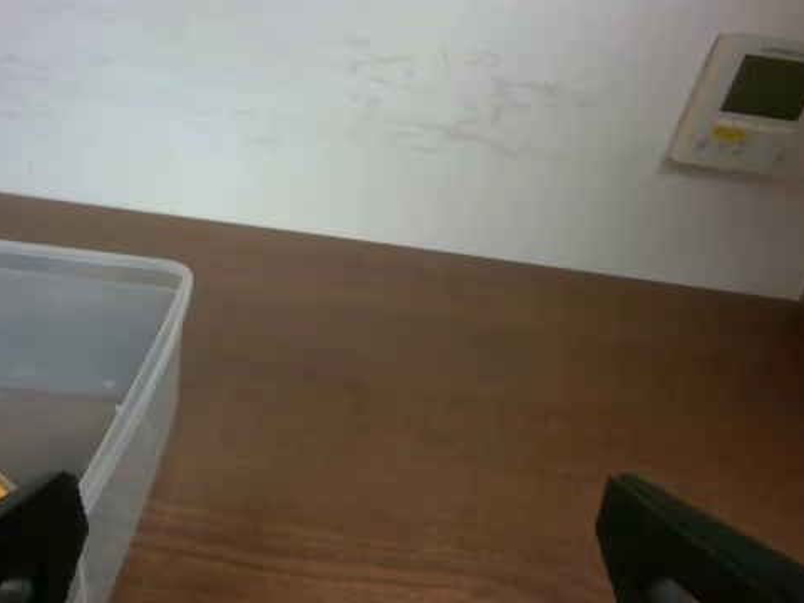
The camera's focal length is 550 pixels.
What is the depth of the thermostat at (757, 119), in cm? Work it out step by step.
Actual span ~ 12.6 cm
Endpoints: (749, 171), (770, 39)
Span in pixels = sqrt((770 - 749)**2 + (171 - 39)**2) = 134 px
Depth = focal length * actual span / span in pixels = 550 * 12.6 / 134 = 51.7 cm
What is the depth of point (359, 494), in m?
0.315
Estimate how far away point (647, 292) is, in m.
0.610
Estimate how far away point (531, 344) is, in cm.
48.4
